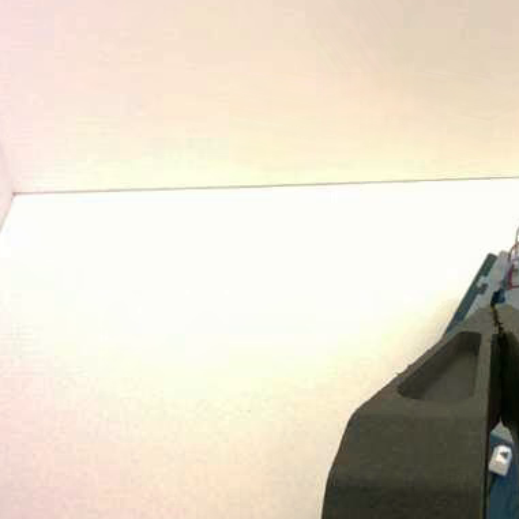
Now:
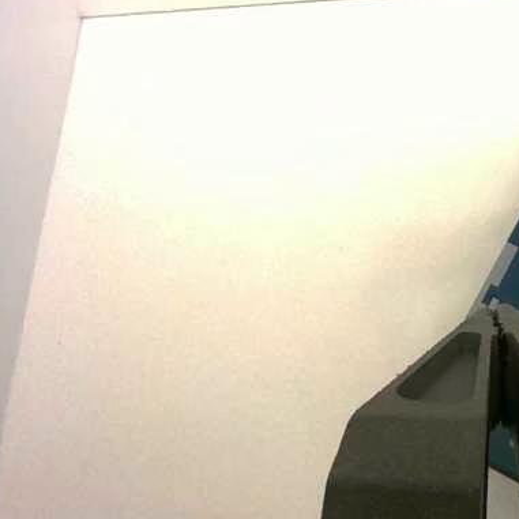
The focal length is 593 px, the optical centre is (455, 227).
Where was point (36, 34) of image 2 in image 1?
out of view
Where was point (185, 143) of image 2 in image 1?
[102, 310]
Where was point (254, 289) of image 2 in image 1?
[156, 453]
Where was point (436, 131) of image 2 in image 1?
[347, 301]
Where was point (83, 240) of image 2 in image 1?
out of view
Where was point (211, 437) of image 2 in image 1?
out of view
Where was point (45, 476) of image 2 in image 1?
out of view
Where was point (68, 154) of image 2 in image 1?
out of view
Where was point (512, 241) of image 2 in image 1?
hidden
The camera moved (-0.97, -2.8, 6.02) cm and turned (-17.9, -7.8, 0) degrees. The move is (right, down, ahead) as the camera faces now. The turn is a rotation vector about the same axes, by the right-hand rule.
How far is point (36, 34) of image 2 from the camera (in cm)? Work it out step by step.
In image 1: out of view, so can't triangulate
Estimated depth ≈ 56.4 cm
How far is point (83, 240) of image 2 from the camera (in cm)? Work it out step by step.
In image 1: out of view, so can't triangulate
Estimated depth ≈ 52.7 cm
